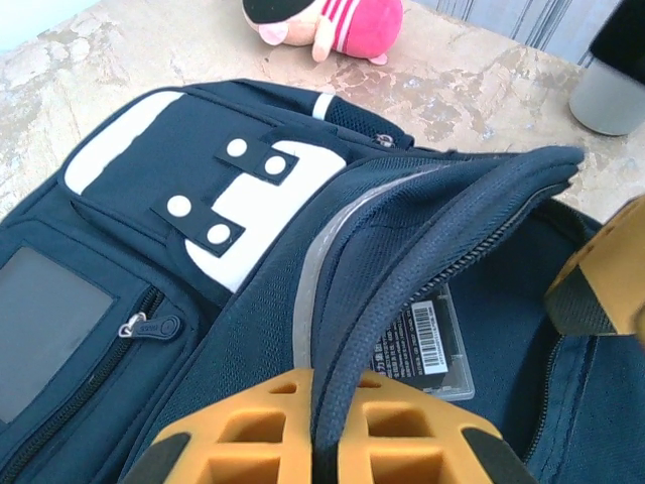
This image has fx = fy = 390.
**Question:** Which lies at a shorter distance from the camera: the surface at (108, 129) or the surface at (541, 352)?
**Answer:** the surface at (541, 352)

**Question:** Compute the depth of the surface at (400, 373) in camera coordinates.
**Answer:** 17.6 cm

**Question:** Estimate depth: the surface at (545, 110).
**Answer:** 42.3 cm

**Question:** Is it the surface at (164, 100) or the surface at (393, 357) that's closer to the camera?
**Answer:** the surface at (393, 357)

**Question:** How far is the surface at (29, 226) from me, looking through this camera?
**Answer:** 26.0 cm

